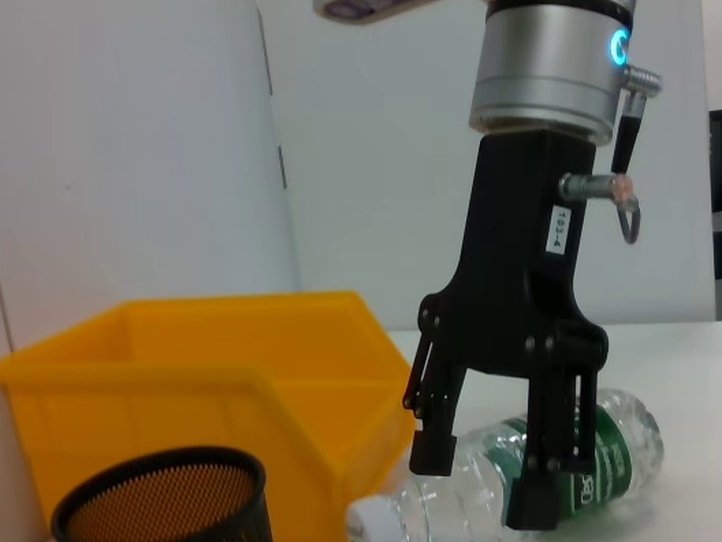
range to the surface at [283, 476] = 42.4 cm.
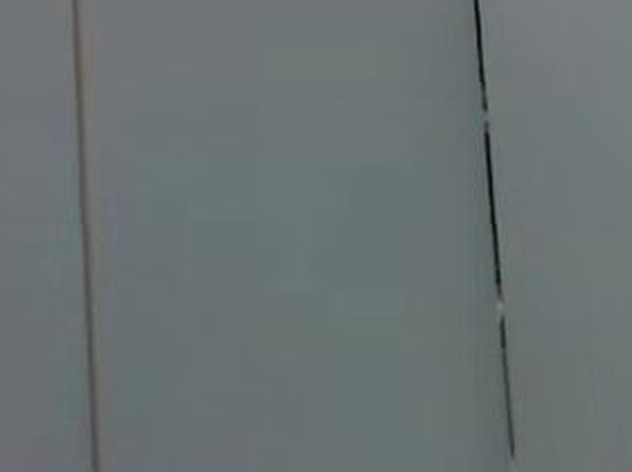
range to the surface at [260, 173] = 62.3 cm.
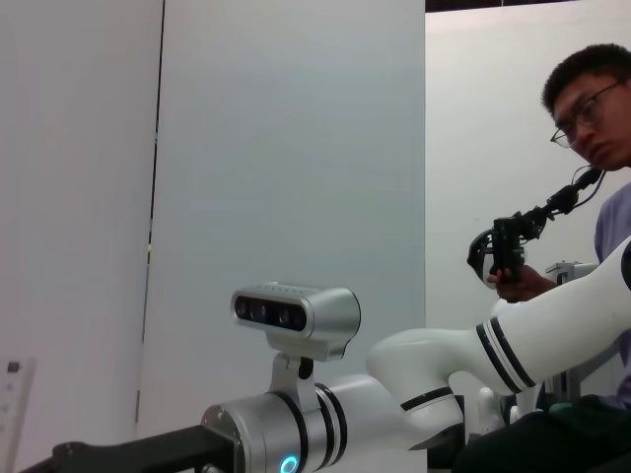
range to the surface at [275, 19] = 88.1 cm.
